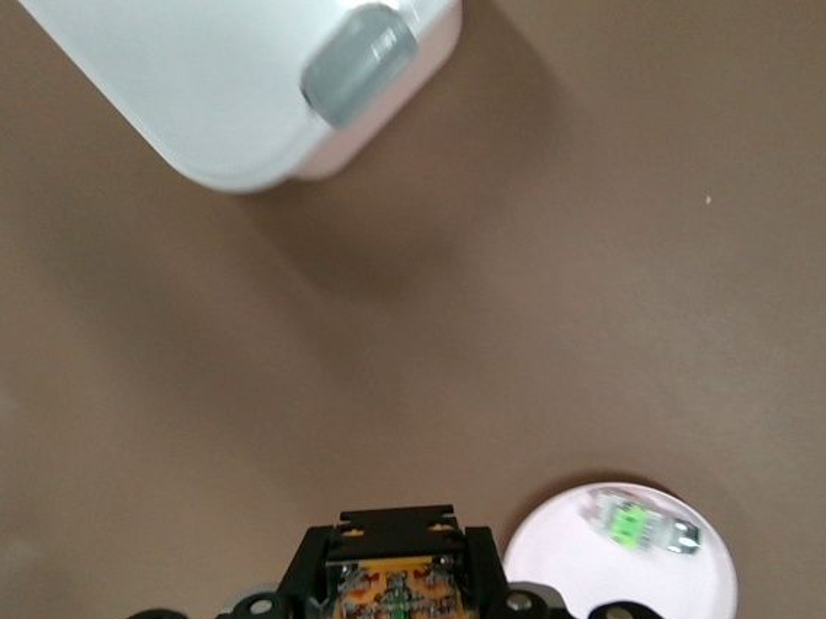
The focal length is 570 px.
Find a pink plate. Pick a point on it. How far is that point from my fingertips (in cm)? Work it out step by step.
Where the fingertips would meet: pixel (399, 555), depth ≈ 16.4 cm
Pink plate: pixel (579, 552), depth ≈ 47.5 cm
Ahead = object depth − fingertip depth = 47.5 − 16.4 = 31.1 cm
Right of the fingertips ≈ 13.2 cm
Down from the fingertips ≈ 11.2 cm
Straight-line distance = √(ahead² + right² + down²) = √(31.1² + 13.2² + 11.2²) = 35.6 cm
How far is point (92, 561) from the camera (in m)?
0.557
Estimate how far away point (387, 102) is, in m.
0.407
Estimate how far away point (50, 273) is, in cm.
52.1
